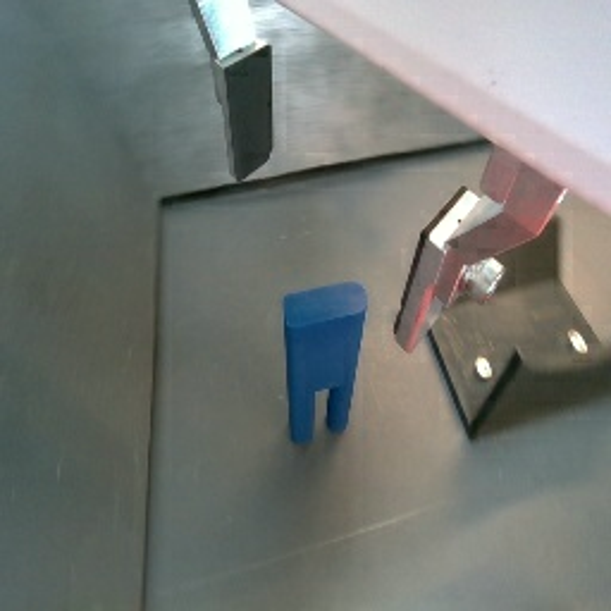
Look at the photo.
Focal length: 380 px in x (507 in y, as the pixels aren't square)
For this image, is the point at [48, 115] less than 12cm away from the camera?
Nope
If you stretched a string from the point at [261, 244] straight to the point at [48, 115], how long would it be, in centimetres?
18.0
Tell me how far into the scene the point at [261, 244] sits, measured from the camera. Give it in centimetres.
33.3
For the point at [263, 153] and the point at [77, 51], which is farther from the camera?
point at [77, 51]
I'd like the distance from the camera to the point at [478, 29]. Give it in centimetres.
6.5
